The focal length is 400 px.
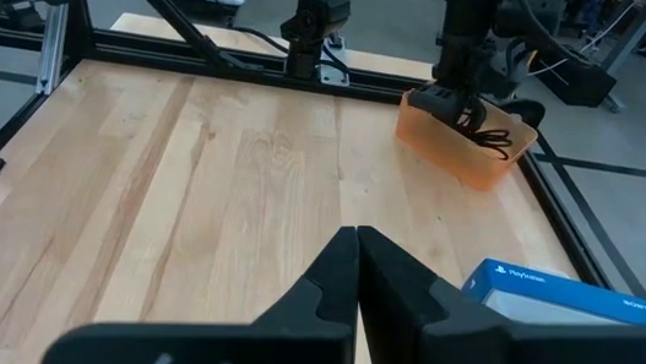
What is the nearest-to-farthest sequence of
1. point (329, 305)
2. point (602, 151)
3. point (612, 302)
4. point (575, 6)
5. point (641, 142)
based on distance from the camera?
point (329, 305)
point (612, 302)
point (602, 151)
point (641, 142)
point (575, 6)

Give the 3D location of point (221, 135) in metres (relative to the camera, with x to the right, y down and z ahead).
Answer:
(-0.144, -0.066, 0.557)

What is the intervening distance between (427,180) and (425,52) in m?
2.523

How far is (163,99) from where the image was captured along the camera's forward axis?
0.588m

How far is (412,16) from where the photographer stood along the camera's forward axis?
331.0cm

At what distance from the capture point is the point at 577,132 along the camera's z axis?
242.1 centimetres

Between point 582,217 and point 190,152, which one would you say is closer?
point 190,152

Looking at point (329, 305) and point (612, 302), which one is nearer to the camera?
point (329, 305)

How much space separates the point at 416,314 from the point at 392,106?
2.185 ft

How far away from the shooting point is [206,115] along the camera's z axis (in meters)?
0.582

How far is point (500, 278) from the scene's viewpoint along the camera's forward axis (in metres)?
0.388

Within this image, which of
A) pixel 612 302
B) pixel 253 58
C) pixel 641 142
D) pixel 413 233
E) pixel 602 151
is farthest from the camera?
pixel 641 142

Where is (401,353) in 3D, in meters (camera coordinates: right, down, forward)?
(0.013, 0.029, 0.068)

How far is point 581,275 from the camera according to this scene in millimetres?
493

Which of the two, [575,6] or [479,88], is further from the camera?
[575,6]

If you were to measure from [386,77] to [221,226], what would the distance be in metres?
0.431

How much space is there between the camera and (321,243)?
1.512ft

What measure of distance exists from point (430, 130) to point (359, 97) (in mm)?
153

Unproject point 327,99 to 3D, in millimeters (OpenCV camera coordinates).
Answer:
(8, -140, 673)

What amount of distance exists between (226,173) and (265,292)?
0.572ft

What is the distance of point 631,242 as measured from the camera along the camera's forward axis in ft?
5.943

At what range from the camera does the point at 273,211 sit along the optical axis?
47.9 cm

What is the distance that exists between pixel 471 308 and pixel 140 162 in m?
0.501
